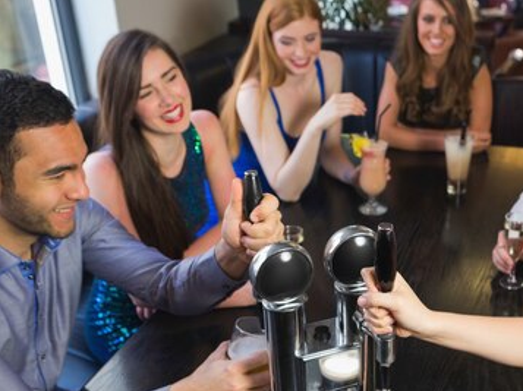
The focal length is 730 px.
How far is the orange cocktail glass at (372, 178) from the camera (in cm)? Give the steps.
Opposite edges: (375, 140), (372, 216)
Physical size ≈ 22.2 cm
Size in the image = sqrt((375 - 372)^2 + (216 - 140)^2) = 76 px
Distance = focal length * physical size / size in the image = 730 * 22.2 / 76 = 213.2 cm
